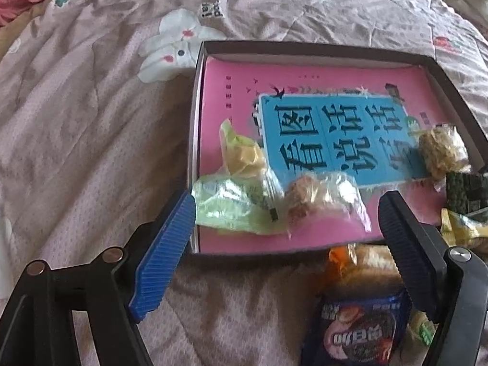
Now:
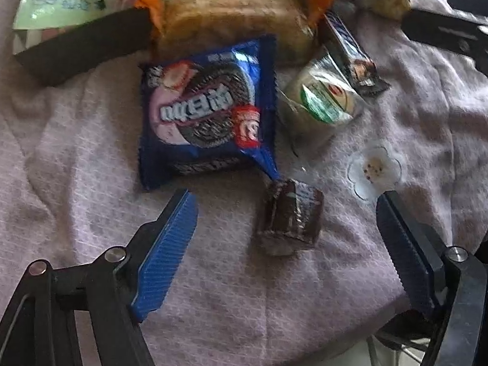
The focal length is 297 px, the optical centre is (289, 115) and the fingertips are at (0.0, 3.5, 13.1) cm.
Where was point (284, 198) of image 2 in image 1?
out of view
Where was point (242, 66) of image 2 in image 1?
[393, 313]
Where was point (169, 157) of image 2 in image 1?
[329, 362]
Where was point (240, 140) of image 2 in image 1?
[381, 359]
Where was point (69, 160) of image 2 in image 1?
[250, 356]
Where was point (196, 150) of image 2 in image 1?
[350, 362]
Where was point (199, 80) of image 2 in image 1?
[363, 320]
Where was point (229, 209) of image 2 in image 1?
out of view
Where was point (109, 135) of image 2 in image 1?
[280, 338]
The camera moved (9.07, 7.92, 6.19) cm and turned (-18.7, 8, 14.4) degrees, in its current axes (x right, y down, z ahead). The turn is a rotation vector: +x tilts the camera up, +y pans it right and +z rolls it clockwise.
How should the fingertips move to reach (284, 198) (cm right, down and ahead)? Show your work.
Same point in image 1: out of view, so can't triangulate
Depth by eye ≈ 12.8 cm
Right of the camera = (x - centre x) * depth / focal length = (284 - 289) * 12.8 / 297 = -0.2 cm
Down from the camera = (y - centre y) * depth / focal length = (198 - 115) * 12.8 / 297 = 3.6 cm
Offset = (right, down, depth) - fingertips = (-0.2, 3.6, 12.8) - (0.0, 3.5, 13.1) = (-0.2, 0.1, -0.3) cm
Between the fingers? yes
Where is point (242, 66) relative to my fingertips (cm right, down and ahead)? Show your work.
Same point in image 1: (393, 313)
Lens distortion: too large to triangulate
Depth by eye ≈ 13.6 cm
Right of the camera = (x - centre x) * depth / focal length = (242 - 289) * 13.6 / 297 = -2.2 cm
Down from the camera = (y - centre y) * depth / focal length = (66 - 115) * 13.6 / 297 = -2.2 cm
Offset = (right, down, depth) - fingertips = (-2.2, -2.2, 13.6) - (0.0, 3.5, 13.1) = (-2.2, -5.7, 0.5) cm
Between the fingers? no
